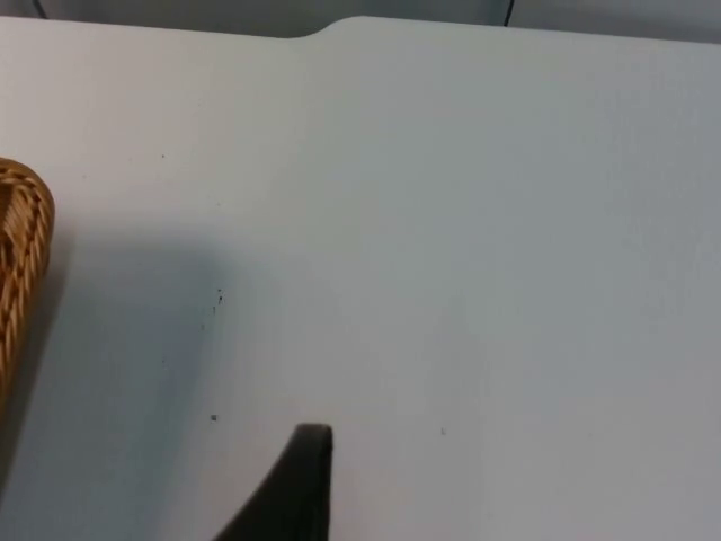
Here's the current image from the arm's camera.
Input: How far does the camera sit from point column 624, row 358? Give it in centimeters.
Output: The camera is 44.3 cm from point column 624, row 358.
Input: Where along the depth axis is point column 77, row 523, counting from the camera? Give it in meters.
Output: 0.393 m, roughly.
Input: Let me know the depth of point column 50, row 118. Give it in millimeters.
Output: I'd estimate 514 mm.
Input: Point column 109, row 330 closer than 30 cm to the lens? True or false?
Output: False.
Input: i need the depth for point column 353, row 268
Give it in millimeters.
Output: 466 mm, roughly.
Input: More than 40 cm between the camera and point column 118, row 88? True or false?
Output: True.
